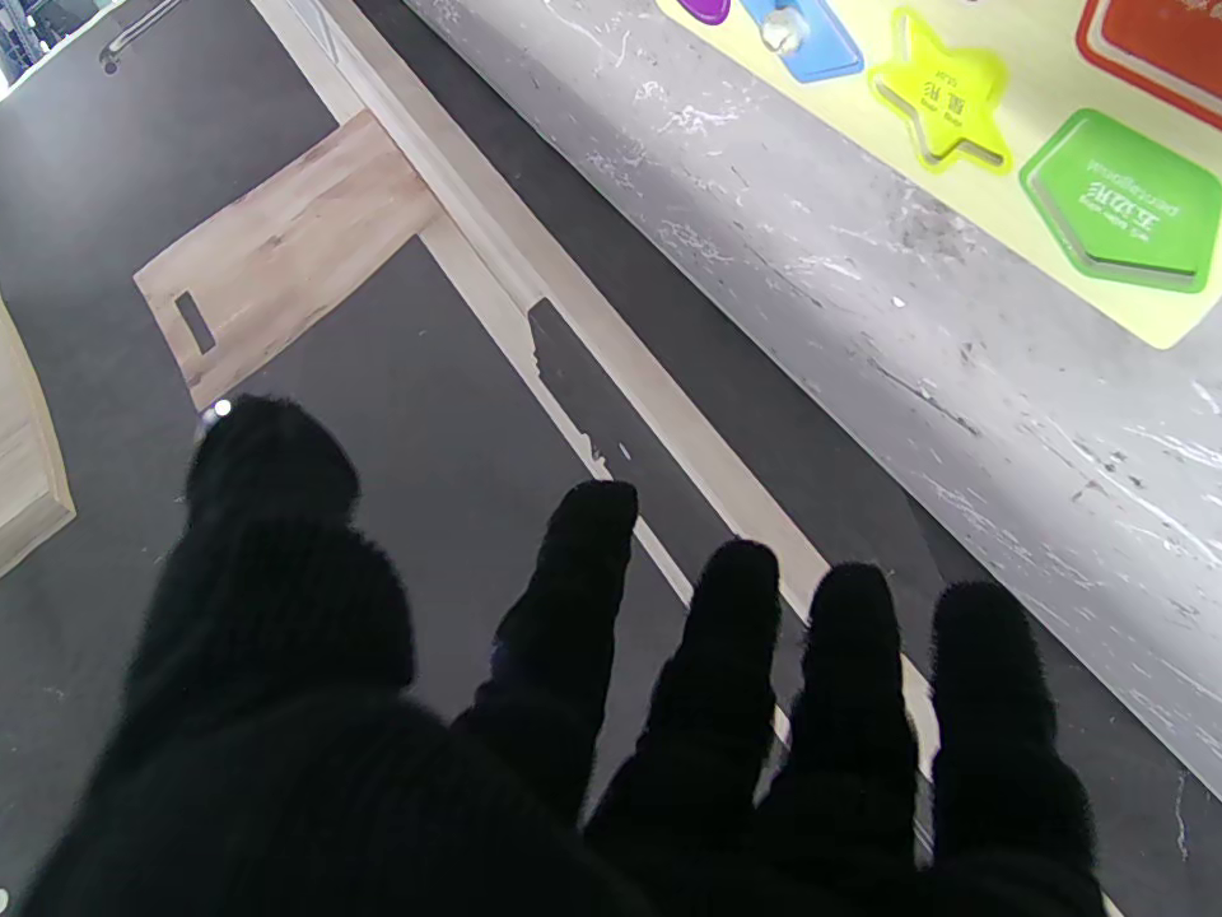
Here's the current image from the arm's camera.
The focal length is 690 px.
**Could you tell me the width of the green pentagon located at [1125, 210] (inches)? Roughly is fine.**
2 in

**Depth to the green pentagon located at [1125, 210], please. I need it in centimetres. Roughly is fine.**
16 cm

